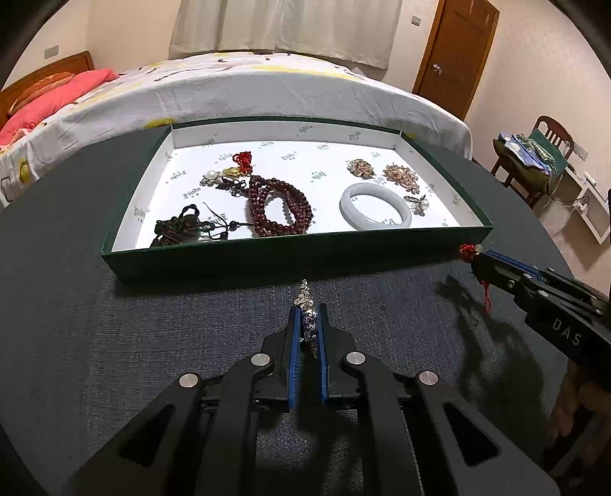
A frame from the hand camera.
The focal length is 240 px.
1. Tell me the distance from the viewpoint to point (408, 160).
300mm
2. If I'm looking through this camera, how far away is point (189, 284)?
136mm
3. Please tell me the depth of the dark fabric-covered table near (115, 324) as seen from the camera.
107mm
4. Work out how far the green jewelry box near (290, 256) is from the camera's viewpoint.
140mm
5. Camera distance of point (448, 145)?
533mm
